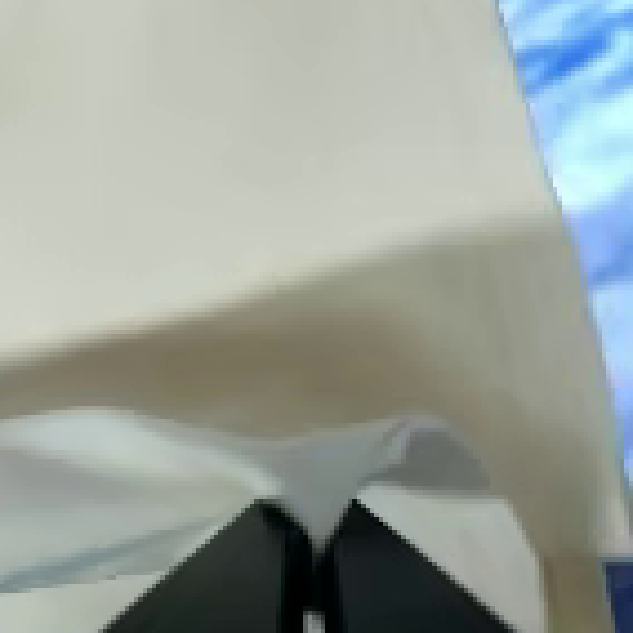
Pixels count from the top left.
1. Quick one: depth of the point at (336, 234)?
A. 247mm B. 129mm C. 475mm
A. 247mm
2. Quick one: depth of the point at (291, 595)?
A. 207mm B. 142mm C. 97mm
B. 142mm
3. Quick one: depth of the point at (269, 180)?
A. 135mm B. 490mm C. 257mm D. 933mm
C. 257mm
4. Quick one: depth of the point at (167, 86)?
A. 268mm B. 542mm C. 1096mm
A. 268mm
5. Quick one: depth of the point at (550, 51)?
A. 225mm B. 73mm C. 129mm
A. 225mm
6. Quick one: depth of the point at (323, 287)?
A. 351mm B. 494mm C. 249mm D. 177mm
C. 249mm
